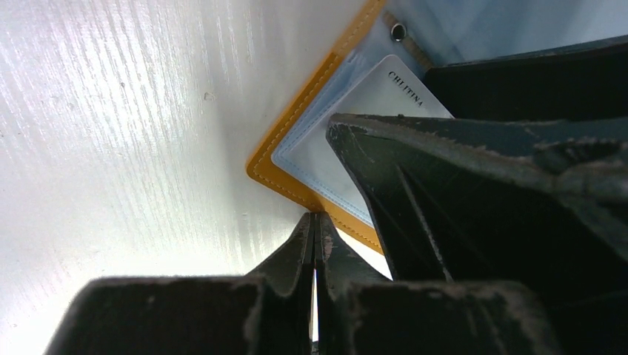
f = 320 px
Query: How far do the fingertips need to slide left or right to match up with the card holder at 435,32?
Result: Right 4.8cm
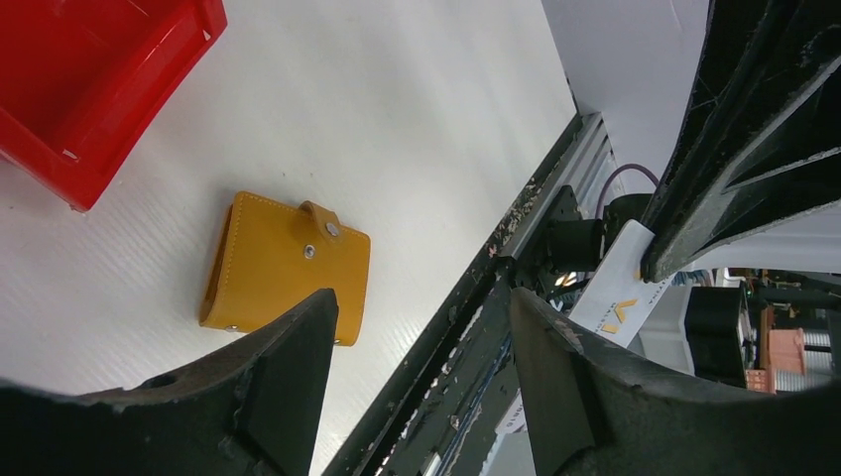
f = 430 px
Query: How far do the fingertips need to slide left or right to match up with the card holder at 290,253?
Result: Left 8.1cm
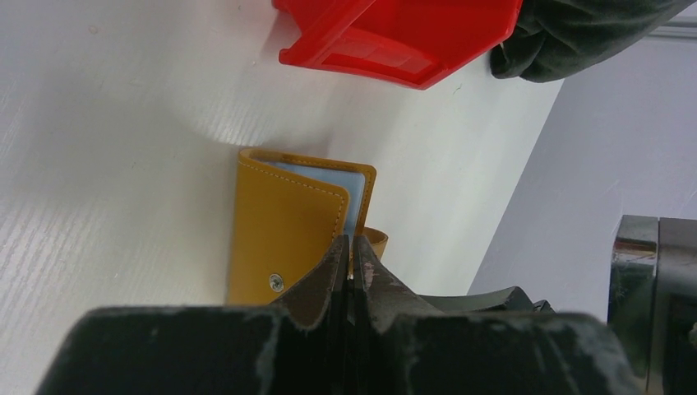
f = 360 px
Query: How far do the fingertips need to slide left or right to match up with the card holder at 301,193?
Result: Left 2.2cm
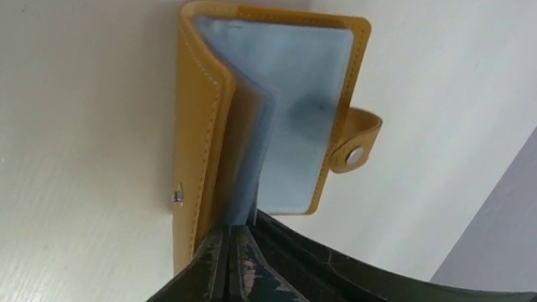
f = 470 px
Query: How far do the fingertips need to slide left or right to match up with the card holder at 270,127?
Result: Right 1.3cm
